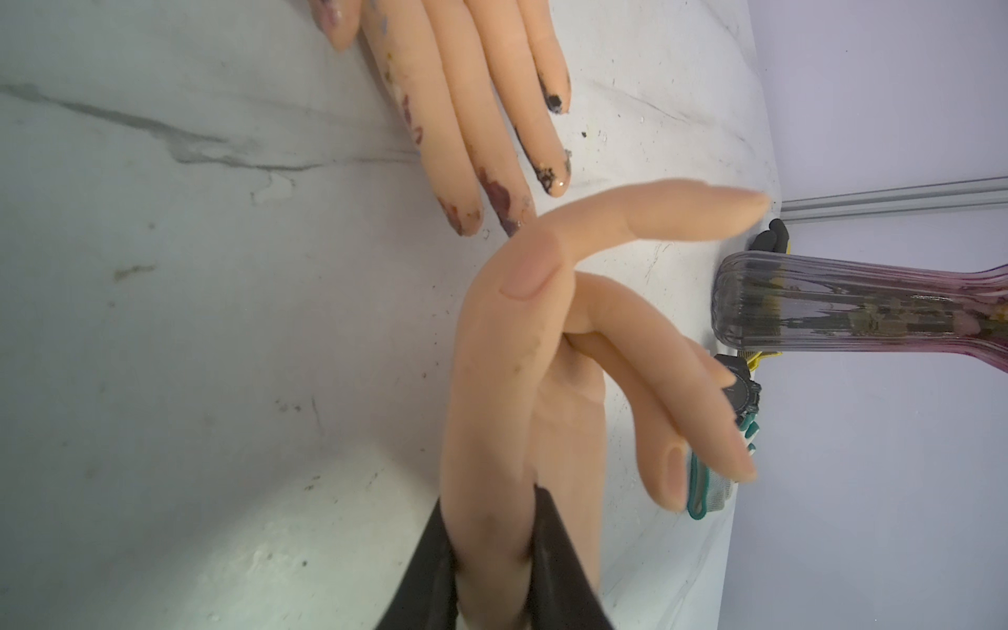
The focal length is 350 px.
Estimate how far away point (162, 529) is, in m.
0.08
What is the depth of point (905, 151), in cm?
52.8
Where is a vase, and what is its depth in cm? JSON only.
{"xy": [789, 303], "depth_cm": 35.4}
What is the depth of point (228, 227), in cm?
8.8
